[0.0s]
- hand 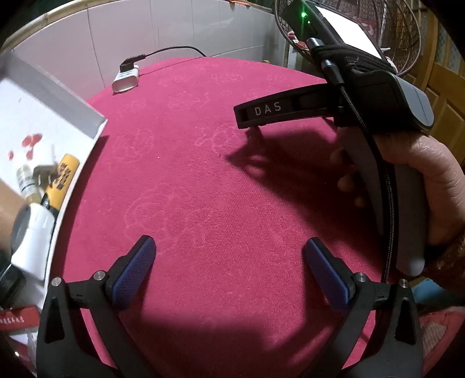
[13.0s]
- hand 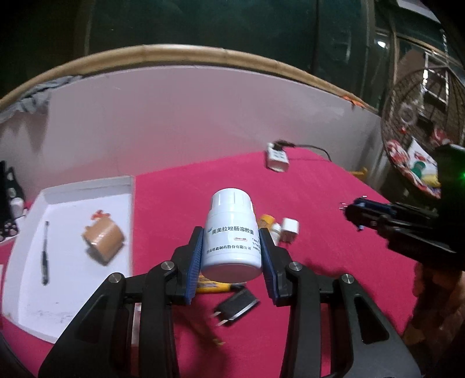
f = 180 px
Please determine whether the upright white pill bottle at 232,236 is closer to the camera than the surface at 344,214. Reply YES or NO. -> YES
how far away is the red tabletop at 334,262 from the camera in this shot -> Looking through the camera, the red tabletop at 334,262 is about 24.1 centimeters away.
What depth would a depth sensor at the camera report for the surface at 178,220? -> The camera sees the surface at 178,220 at a depth of 29.4 centimeters.
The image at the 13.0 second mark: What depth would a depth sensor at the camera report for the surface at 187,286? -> The surface at 187,286 has a depth from the camera of 6.9 centimeters.
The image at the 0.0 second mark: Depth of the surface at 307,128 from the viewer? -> From where the picture was taken, the surface at 307,128 is about 19.0 centimeters away.
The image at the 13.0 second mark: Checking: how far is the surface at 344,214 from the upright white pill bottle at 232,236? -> The upright white pill bottle at 232,236 lies at a distance from the surface at 344,214 of about 13.6 centimeters.
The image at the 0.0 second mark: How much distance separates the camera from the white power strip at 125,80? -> The white power strip at 125,80 is at a depth of 26.4 centimeters.
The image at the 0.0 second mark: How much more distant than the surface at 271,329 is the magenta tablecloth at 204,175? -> The magenta tablecloth at 204,175 is farther from the camera than the surface at 271,329 by 6.6 centimeters.
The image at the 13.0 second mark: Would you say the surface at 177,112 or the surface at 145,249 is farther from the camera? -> In terms of distance to the camera, between the surface at 177,112 and the surface at 145,249 the larger belongs to the surface at 177,112.
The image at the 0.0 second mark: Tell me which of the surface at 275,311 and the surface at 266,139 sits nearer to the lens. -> The surface at 275,311 and the surface at 266,139 differ in depth, and the closer of them is the surface at 275,311.
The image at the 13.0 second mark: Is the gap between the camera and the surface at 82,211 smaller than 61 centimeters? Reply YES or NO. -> YES
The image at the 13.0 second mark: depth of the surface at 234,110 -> The camera is separated from the surface at 234,110 by 43.9 centimeters.
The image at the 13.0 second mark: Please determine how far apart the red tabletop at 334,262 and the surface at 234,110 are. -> The surface at 234,110 lies at a distance from the red tabletop at 334,262 of about 41.3 centimeters.
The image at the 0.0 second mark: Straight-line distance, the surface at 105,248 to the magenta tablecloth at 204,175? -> A string stretched from the surface at 105,248 to the magenta tablecloth at 204,175 would measure 9.9 centimeters.
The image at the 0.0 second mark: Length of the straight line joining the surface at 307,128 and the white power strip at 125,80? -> The distance separating the surface at 307,128 and the white power strip at 125,80 is roughly 34.2 centimeters.
